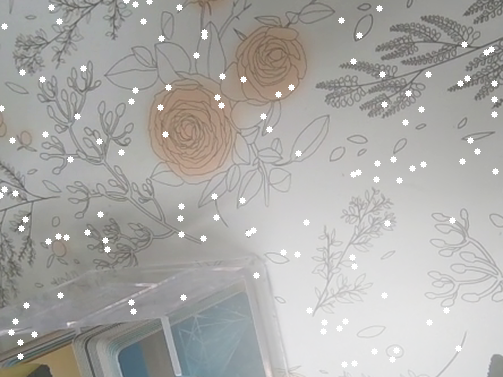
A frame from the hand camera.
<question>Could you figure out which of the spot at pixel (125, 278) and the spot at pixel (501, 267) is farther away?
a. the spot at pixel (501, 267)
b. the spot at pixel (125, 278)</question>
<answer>b.</answer>
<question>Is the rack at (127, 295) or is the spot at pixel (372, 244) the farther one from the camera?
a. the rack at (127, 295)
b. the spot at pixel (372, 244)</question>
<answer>a.</answer>
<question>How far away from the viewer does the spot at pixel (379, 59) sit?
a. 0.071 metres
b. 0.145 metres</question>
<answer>b.</answer>
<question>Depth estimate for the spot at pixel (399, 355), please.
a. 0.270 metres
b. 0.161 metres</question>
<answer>b.</answer>
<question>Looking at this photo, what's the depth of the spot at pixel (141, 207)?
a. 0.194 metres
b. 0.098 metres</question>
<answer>a.</answer>
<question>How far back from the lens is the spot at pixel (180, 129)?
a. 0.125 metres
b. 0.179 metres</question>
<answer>b.</answer>
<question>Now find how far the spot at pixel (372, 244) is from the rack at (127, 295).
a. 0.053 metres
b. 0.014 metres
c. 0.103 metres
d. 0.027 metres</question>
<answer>c.</answer>
